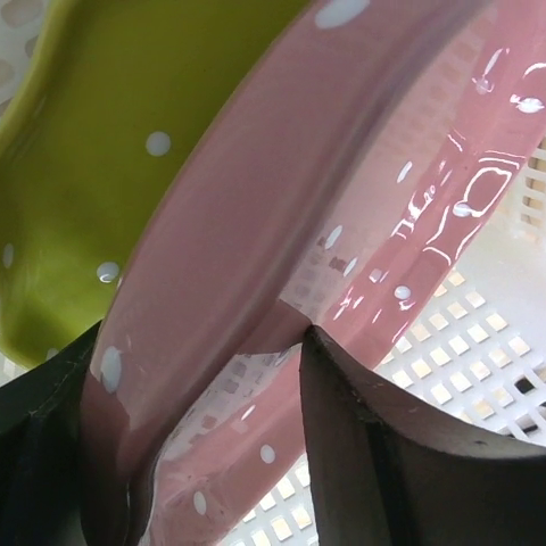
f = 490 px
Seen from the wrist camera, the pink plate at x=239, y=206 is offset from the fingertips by six millimetres to the right.
